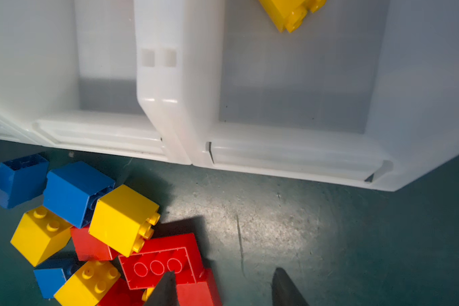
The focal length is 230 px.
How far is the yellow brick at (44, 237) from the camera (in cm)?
19.8
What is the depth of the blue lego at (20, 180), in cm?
19.3
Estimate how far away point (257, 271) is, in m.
0.192
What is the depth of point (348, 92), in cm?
15.0
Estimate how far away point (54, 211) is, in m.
0.187
